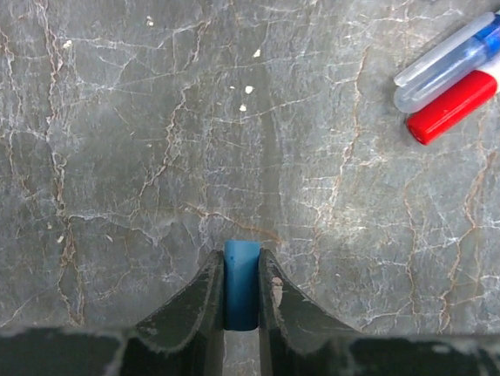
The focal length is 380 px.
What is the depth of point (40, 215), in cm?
16.0
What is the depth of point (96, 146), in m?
0.153
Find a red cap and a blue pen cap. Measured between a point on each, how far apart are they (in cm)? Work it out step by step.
Red cap: at (429, 122), depth: about 13.8 cm
Blue pen cap: at (496, 35), depth: about 12.8 cm
Gap in the image plane: about 3.4 cm
Depth gap = 13.8 - 12.8 = 1.0 cm
Distance = sqrt(gap in the image plane^2 + depth gap^2) = sqrt(3.4^2 + 1.0^2) = 3.5 cm
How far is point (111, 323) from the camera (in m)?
0.171
